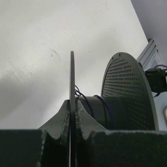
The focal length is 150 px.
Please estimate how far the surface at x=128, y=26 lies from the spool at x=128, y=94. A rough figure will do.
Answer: 0.58 m.
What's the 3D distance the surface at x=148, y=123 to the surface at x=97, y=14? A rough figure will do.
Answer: 0.49 m.
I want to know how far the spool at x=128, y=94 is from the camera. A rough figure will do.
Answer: 0.16 m.
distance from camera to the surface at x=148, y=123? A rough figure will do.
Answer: 0.13 m.
